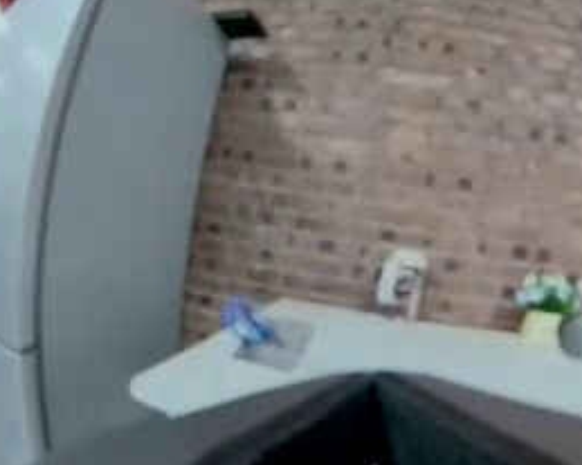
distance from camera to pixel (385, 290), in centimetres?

81.7 cm.

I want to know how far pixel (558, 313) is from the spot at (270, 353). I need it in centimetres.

71.8 cm.

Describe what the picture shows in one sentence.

A blurry view of a white countertop against a brick wall, with a blue and white item on a grey square, a white object near the wall, a flower pot to the right, and a tall grey fridge-like cabinet on the left.

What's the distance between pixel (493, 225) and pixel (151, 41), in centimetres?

97.1 cm.

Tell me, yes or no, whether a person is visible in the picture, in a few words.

No, nobody is visible.

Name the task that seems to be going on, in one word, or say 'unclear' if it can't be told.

Unclear

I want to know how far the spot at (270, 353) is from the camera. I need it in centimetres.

44.7 cm.

